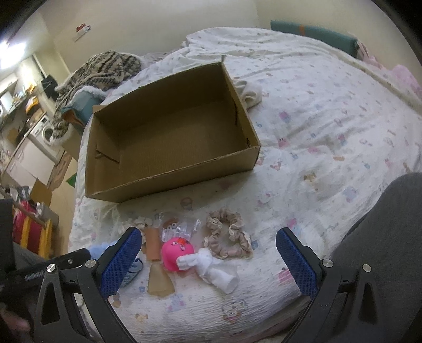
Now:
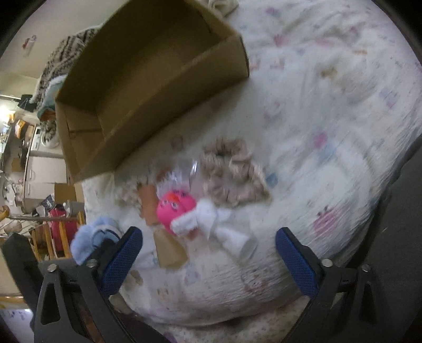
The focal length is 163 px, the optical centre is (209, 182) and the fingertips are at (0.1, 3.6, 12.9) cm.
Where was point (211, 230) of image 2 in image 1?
[207, 269]
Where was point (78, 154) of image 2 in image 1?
[96, 174]
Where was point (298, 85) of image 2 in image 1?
[285, 184]
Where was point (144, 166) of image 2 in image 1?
[152, 211]
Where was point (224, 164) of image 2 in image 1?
[222, 229]
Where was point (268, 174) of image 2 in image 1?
[252, 240]
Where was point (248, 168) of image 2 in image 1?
[240, 234]
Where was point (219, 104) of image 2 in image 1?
[227, 186]
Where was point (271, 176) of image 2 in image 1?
[254, 241]
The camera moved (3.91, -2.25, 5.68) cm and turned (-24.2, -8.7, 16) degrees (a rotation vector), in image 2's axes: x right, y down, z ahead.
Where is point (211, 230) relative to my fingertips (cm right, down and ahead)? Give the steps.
Same point in image 1: (207, 269)
Lens distortion: too large to triangulate
Depth by eye ≈ 12.9 cm
Right of the camera = (x − centre x) × depth ÷ focal length = (211 − 209) × 12.9 ÷ 163 = 0.2 cm
Down from the camera = (y − centre y) × depth ÷ focal length = (230 − 182) × 12.9 ÷ 163 = 3.8 cm
From the fingertips = (right, down, depth) − fingertips = (0.2, 3.8, 12.9) − (0.1, 3.6, 12.9) = (0.1, 0.2, 0.0) cm
Between the fingers? yes
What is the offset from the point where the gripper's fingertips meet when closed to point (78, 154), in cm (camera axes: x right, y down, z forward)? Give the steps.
Same point in image 1: (96, 174)
Lens distortion: too large to triangulate
Depth by eye ≈ 20.4 cm
Right of the camera ≈ -22.1 cm
Down from the camera ≈ -4.8 cm
From the fingertips = (right, down, depth) − fingertips = (-22.1, -4.8, 20.4) − (0.1, 3.6, 12.9) = (-22.2, -8.4, 7.5) cm
Between the fingers? no
